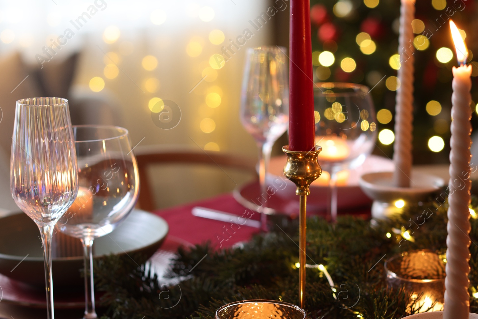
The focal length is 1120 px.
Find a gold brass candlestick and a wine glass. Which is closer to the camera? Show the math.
Gold brass candlestick: at (303, 181), depth ≈ 104.8 cm
Wine glass: at (44, 172), depth ≈ 116.3 cm
Depths: 104.8 < 116.3
Answer: gold brass candlestick
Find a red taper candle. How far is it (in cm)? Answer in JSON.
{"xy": [300, 52], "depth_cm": 101.5}
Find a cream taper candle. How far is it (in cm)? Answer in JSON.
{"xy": [458, 203], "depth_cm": 96.7}
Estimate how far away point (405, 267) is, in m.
1.245
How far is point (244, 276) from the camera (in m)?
1.380
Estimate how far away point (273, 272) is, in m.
1.398
